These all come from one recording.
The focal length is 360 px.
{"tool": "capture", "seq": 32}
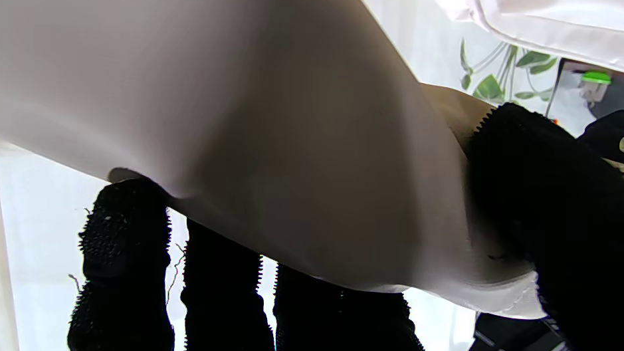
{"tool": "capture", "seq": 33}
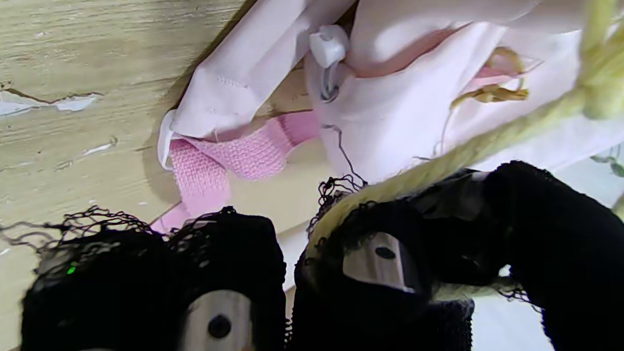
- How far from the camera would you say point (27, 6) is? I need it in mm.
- 102 millimeters
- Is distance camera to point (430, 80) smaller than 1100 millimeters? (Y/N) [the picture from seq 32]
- Y
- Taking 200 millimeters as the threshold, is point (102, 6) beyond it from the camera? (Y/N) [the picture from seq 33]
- N
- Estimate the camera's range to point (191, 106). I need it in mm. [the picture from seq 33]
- 171 millimeters
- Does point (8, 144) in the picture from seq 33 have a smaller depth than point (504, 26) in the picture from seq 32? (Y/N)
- Y
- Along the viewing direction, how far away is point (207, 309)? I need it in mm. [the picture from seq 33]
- 61 millimeters
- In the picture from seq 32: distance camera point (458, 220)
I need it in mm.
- 88 millimeters
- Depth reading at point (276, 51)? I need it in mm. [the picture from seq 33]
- 163 millimeters
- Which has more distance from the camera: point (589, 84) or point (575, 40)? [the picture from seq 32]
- point (589, 84)
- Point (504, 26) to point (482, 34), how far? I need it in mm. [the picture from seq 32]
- 439 millimeters
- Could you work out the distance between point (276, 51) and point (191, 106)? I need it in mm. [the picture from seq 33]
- 48 millimeters
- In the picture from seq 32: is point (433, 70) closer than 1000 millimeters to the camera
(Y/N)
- Y
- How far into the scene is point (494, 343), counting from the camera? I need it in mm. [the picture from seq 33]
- 488 millimeters
